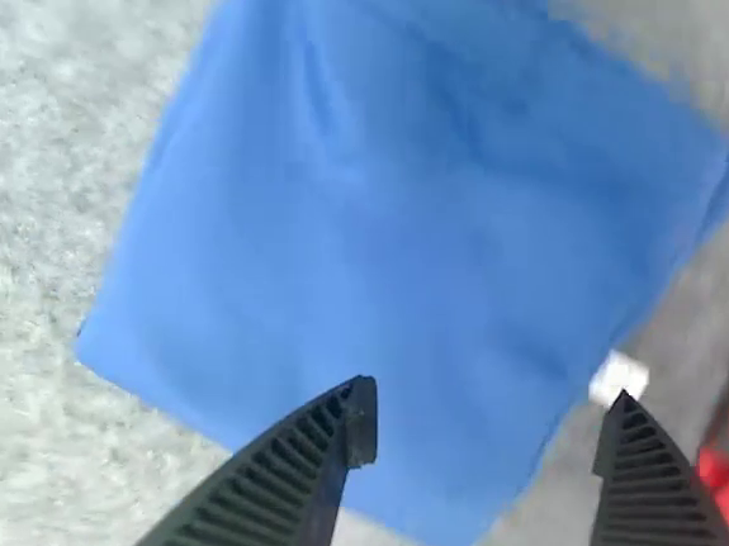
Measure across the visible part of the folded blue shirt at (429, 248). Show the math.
True span ≈ 16.4 cm
Edge pixels: (171, 103), (609, 350)
Span in pixels = √((609 - 171)² + (350 - 103)²) = 503 px
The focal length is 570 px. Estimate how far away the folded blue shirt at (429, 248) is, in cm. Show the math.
Depth = focal length × true span / span in pixels = 570 × 16.4 / 503 = 18.6 cm
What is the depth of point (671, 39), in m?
0.168
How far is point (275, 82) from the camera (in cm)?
17.9
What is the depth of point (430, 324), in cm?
19.5
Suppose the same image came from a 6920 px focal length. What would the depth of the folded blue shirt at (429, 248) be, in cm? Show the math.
Depth = focal length × true span / span in pixels = 6920 × 16.4 / 503 = 225.6 cm
